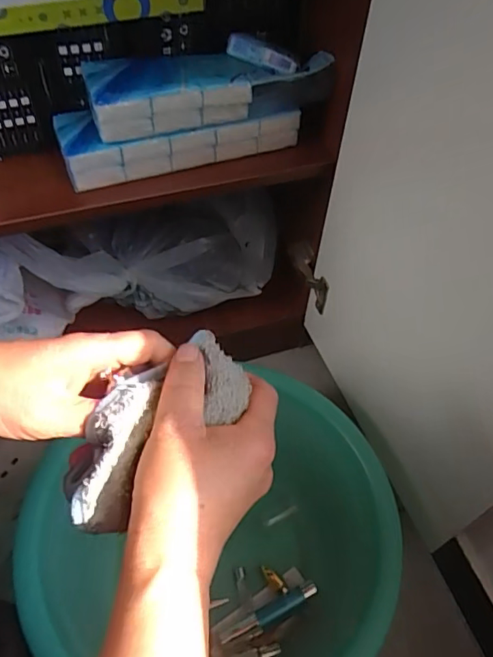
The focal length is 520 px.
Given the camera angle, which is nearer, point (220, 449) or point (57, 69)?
point (220, 449)

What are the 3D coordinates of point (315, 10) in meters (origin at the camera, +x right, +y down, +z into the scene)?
(0.078, -0.359, 0.594)

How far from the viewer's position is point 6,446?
674 millimetres

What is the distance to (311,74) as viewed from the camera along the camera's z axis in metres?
0.55

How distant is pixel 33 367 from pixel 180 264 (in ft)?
1.54

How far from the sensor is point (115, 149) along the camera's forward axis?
521mm

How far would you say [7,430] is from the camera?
0.26 m

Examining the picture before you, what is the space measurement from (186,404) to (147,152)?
14.19 inches

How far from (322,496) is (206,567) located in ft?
1.48

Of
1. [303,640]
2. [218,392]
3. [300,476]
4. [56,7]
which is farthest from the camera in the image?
[300,476]

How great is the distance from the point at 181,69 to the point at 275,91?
0.326 feet

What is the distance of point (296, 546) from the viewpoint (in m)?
0.65

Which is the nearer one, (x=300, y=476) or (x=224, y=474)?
(x=224, y=474)

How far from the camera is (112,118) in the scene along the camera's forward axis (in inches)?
19.41

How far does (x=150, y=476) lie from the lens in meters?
0.24

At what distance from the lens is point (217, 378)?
0.28 m

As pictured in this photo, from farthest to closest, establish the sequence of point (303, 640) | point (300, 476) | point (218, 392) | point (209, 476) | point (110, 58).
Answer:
point (300, 476), point (303, 640), point (110, 58), point (218, 392), point (209, 476)

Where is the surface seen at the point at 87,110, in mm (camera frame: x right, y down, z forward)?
(-167, -228, 553)

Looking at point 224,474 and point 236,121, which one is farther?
point 236,121

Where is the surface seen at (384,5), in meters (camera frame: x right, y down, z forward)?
(0.114, -0.267, 0.435)

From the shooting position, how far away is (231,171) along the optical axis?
1.887 feet

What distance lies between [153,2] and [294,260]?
0.38 metres

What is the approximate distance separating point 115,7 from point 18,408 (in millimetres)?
383
